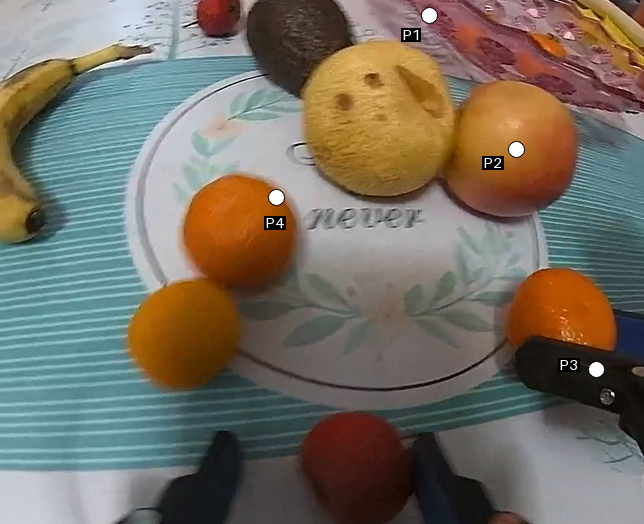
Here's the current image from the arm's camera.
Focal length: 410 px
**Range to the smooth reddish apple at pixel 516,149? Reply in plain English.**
Approximately 15 cm.

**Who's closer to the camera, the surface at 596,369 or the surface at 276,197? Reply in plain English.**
The surface at 596,369, it seems.

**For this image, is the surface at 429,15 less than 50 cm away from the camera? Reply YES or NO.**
YES.

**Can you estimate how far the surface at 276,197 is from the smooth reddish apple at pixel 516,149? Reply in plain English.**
Close to 9 cm.

